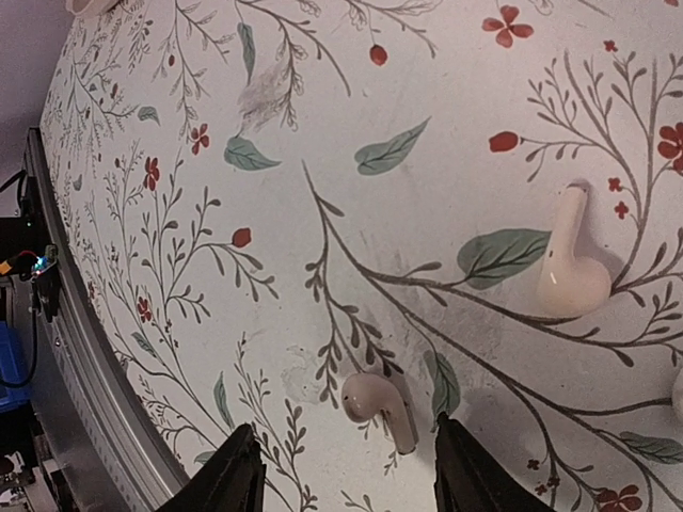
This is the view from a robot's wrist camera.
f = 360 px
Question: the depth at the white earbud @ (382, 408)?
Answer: around 10.7 centimetres

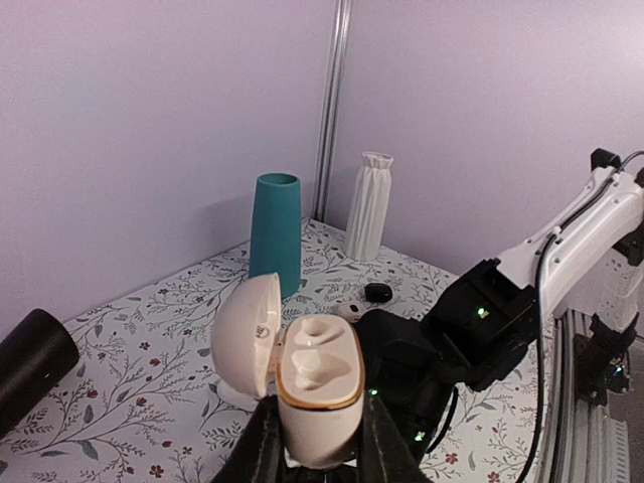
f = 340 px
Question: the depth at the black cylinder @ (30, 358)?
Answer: around 29.9 centimetres

